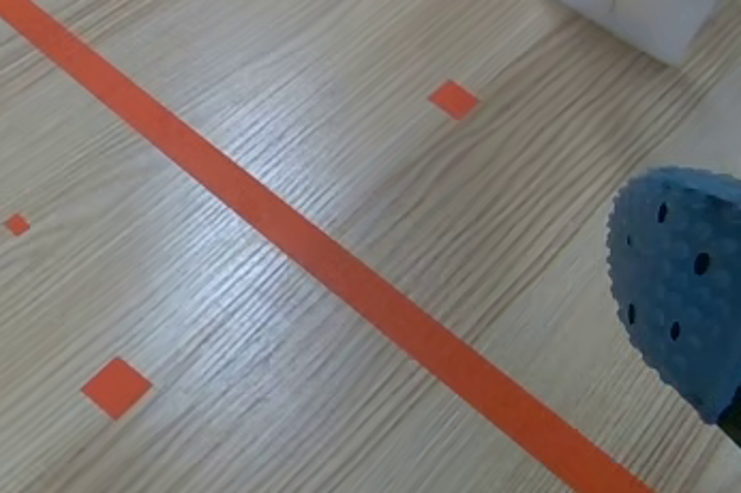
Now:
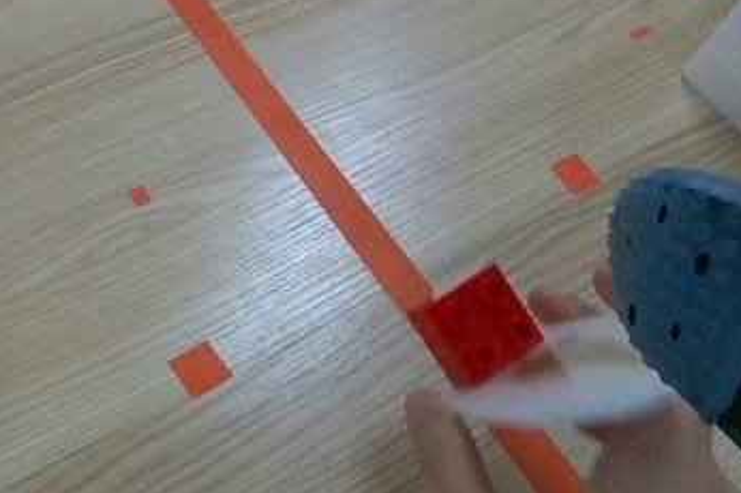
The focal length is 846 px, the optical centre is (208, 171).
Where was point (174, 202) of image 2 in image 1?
[54, 222]
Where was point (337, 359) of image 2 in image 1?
[258, 340]
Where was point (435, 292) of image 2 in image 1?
[344, 247]
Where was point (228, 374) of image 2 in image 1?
[147, 384]
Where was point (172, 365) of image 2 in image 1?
[86, 391]
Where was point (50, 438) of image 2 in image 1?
out of view
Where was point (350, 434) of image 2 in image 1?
[288, 413]
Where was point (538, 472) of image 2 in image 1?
[488, 401]
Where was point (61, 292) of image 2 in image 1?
out of view
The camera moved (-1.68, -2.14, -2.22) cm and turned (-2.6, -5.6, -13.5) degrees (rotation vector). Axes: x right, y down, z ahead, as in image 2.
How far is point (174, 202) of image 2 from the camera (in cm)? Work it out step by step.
Match in image 1: (54, 222)
Lens distortion: small
Without the rotation = (54, 222) rotated by (2.6, 5.6, 13.5) degrees = (135, 156)
Disparity in y = 156 - 202 = -46 px
Pixels from centre = 156 - 171 = -15 px
Depth = (focal length * move down - pixels from centre * move ahead) / disparity = (846 * (-2.14) - (-15) * (-2.22)) / (-46) = (-1810.44 - 33.3) / (-46) = -1843.74 / (-46) = 40.1 cm
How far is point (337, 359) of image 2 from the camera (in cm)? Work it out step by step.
Match in image 1: (258, 340)
Lens distortion: small
Without the rotation = (258, 340) rotated by (2.6, 5.6, 13.5) degrees = (304, 319)
Disparity in y = 319 - 359 = -40 px
Pixels from centre = 319 - 171 = 148 px
Depth = (focal length * move down - pixels from centre * move ahead) / disparity = (846 * (-2.14) - 148 * (-2.22)) / (-40) = (-1810.44 - (-328.56)) / (-40) = -1481.88 / (-40) = 37.0 cm
